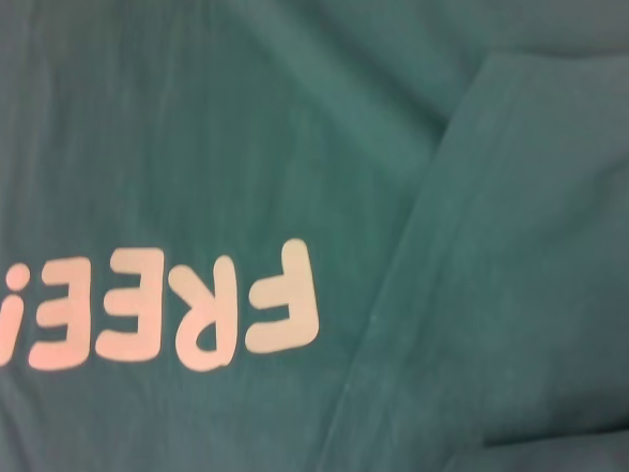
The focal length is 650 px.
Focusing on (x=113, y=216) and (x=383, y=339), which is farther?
(x=113, y=216)

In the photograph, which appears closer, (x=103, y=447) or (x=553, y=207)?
(x=553, y=207)

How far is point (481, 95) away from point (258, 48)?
0.394 ft

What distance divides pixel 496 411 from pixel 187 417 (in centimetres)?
13.3

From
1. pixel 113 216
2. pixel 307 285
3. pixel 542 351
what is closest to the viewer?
pixel 542 351

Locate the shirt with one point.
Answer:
(245, 111)

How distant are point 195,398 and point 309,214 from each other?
0.315ft

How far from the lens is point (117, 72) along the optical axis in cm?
35.1

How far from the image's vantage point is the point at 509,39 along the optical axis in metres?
0.277

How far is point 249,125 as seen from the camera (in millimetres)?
313

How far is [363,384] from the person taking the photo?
0.864 feet

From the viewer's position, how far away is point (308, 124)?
0.302m

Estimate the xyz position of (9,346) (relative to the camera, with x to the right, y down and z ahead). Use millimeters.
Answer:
(-154, 56, 333)

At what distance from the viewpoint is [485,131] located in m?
0.254

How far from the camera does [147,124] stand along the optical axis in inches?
13.22

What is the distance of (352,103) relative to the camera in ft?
0.965

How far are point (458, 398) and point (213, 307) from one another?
116 mm

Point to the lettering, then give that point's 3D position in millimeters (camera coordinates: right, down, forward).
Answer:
(153, 316), at (-76, 38, 308)

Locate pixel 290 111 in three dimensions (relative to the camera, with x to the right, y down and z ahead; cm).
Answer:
(-1.1, -5.9, 30.7)
